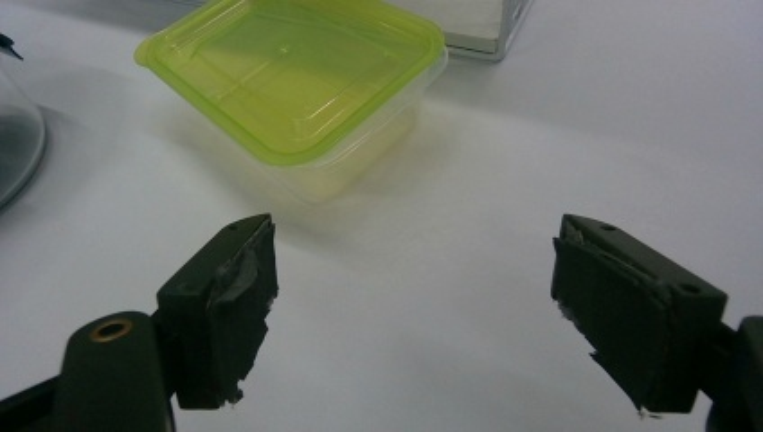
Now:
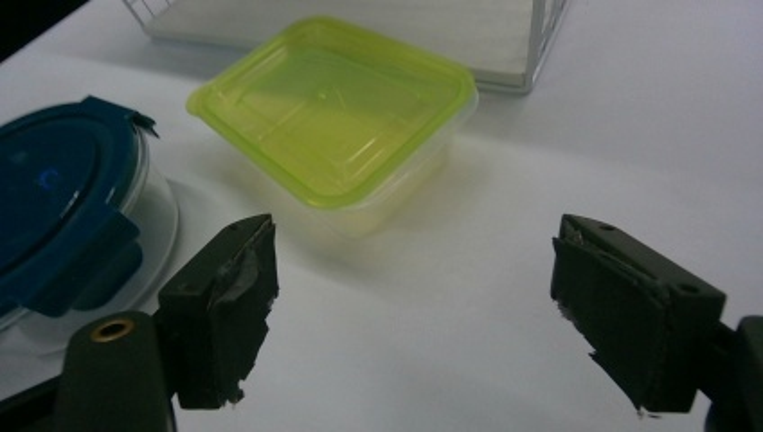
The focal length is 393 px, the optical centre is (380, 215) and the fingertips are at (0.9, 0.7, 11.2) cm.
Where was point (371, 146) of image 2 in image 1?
[332, 104]
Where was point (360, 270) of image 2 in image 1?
[322, 236]
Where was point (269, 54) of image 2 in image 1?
[228, 6]
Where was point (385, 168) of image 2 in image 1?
[346, 126]
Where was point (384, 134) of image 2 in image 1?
[347, 92]
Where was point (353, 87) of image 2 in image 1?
[318, 44]
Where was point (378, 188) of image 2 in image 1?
[338, 146]
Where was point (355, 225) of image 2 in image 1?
[315, 189]
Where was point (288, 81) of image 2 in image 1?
[249, 36]
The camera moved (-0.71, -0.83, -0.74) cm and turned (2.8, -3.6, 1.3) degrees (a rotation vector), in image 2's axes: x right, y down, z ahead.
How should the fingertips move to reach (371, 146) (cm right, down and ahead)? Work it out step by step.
In image 1: (332, 104)
Lens distortion: small
With the camera's turn undone = (332, 104) rotated by (-2.8, 3.6, -1.3) degrees = (355, 126)
Disparity in y = 126 - 146 = -20 px
Pixels from centre = 126 - 215 = -89 px
Depth = (focal length * move down - pixels from centre * move ahead) / disparity = (393 * (-0.83) - (-89) * (-0.74)) / (-20) = (-326.19 - 65.86) / (-20) = -392.05 / (-20) = 19.6 cm
Right of the camera = (x - centre x) * depth / focal length = (371 - 380) * 19.6 / 393 = -0.4 cm
Down from the camera = (y - centre y) * depth / focal length = (146 - 215) * 19.6 / 393 = -3.4 cm
Offset = (right, down, depth) - fingertips = (-0.4, -3.4, 19.6) - (0.9, 0.7, 11.2) = (-1.3, -4.1, 8.4) cm
Between the fingers? no
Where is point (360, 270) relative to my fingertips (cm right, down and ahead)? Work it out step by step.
In image 1: (322, 236)
Lens distortion: small
With the camera's turn undone = (322, 236) rotated by (-2.8, 3.6, -1.3) degrees = (348, 256)
Disparity in y = 256 - 270 = -14 px
Pixels from centre = 256 - 215 = 41 px
Depth = (focal length * move down - pixels from centre * move ahead) / disparity = (393 * (-0.83) - 41 * (-0.74)) / (-14) = (-326.19 - (-30.34)) / (-14) = -295.85 / (-14) = 21.1 cm
Right of the camera = (x - centre x) * depth / focal length = (360 - 380) * 21.1 / 393 = -1.1 cm
Down from the camera = (y - centre y) * depth / focal length = (270 - 215) * 21.1 / 393 = 3.0 cm
Offset = (right, down, depth) - fingertips = (-1.1, 3.0, 21.1) - (0.9, 0.7, 11.2) = (-2.0, 2.3, 9.9) cm
Between the fingers? no
